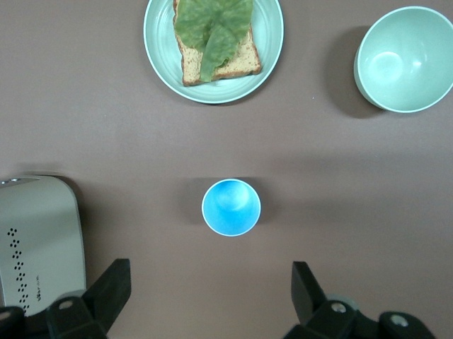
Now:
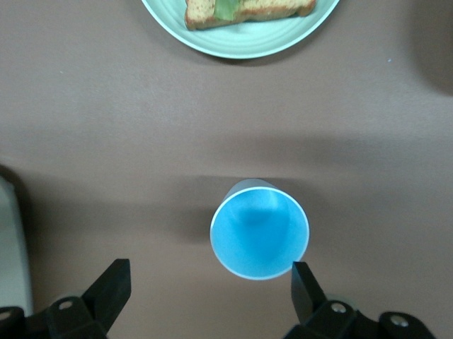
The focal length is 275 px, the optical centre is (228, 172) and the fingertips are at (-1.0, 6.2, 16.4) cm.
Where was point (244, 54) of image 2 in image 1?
[220, 100]
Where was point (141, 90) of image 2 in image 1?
[156, 124]
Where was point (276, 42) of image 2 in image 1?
[240, 90]
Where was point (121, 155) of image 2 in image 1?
[144, 167]
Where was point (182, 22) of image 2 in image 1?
[180, 82]
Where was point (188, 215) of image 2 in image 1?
[190, 204]
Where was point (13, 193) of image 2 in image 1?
[74, 196]
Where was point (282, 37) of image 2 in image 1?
[243, 87]
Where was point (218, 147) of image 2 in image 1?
[207, 158]
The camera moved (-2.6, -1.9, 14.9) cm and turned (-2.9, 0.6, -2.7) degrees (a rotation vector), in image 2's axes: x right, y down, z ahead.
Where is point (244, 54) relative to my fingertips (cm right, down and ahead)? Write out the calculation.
In image 1: (220, 100)
Lens distortion: small
Corrected for the turn = (220, 100) rotated by (2.9, -0.6, 2.7) degrees = (221, 85)
Shift in y = 85 - 54 = 31 px
Pixels from centre = 85 - 172 = -87 px
Depth = (focal length · move down - pixels from centre · move ahead) / shift = (275 · (-1.9) - (-87) · 14.9) / 31 = (-522.5 - (-1296.3)) / 31 = 773.8 / 31 = 25.0 cm
Right of the camera = (x - centre x) · depth / focal length = (244 - 228) · 25.0 / 275 = 1.5 cm
Down from the camera = (y - centre y) · depth / focal length = (54 - 172) · 25.0 / 275 = -10.7 cm
Offset = (right, down, depth) - fingertips = (1.5, -10.7, 25.0) - (-1.0, 6.2, 16.4) = (2.5, -16.9, 8.6) cm
Between the fingers? no
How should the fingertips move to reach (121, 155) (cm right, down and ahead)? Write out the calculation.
In image 1: (144, 167)
Lens distortion: small
Corrected for the turn = (144, 167) rotated by (2.9, -0.6, 2.7) degrees = (141, 149)
Shift in x = 141 - 121 = 20 px
Pixels from centre = 141 - 228 = -87 px
Depth = (focal length · move right - pixels from centre · move ahead) / shift = (275 · (-2.6) - (-87) · 14.9) / 20 = (-715 - (-1296.3)) / 20 = 581.3 / 20 = 29.1 cm
Right of the camera = (x - centre x) · depth / focal length = (121 - 228) · 29.1 / 275 = -11.3 cm
Down from the camera = (y - centre y) · depth / focal length = (155 - 172) · 29.1 / 275 = -1.8 cm
Offset = (right, down, depth) - fingertips = (-11.3, -1.8, 29.1) - (-1.0, 6.2, 16.4) = (-10.3, -8.0, 12.7) cm
Between the fingers? no
